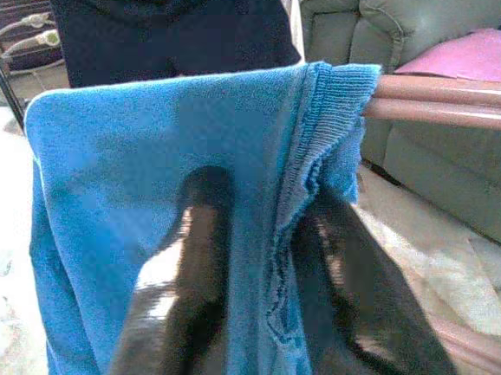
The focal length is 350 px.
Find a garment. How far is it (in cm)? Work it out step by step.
Pixel: (135, 20)
Edge pixels: (57, 23), (281, 4)
Apparent size = sqrt((281 - 57)^2 + (23 - 4)^2) = 225 px
Real size: about 41.5 cm
Distance = focal length * real size / apparent size = 350 * 41.5 / 225 = 64.6 cm
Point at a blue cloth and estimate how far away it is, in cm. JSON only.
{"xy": [116, 149], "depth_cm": 11.5}
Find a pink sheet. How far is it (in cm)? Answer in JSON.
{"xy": [478, 56], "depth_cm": 84.5}
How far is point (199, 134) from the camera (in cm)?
10.2
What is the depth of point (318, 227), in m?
0.070
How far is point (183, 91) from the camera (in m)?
0.100
